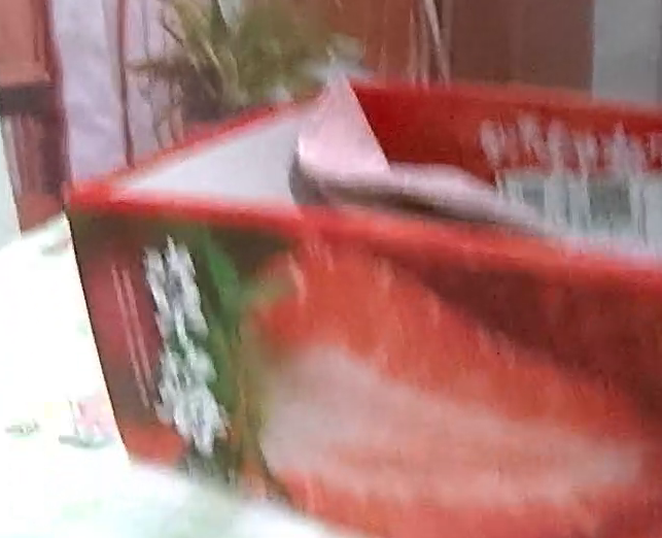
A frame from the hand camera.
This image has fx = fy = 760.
Q1. What's the z-distance of pixel x=516, y=125 from the camera?
(A) 26.6 cm
(B) 41.8 cm
(C) 17.0 cm
(D) 10.8 cm
A1. B

Q2. Let me check the distance from pixel x=343, y=340 to pixel x=295, y=230.
(A) 3.9 cm
(B) 17.6 cm
(C) 8.2 cm
A2. A

Q3. How far from the camera would you say pixel x=295, y=230 is?
(A) 6.0 cm
(B) 3.0 cm
(C) 24.0 cm
(D) 12.0 cm
A3. C

Q4. How far does the camera sit from pixel x=206, y=206?
(A) 54.3 cm
(B) 78.4 cm
(C) 26.0 cm
(D) 37.6 cm
A4. C

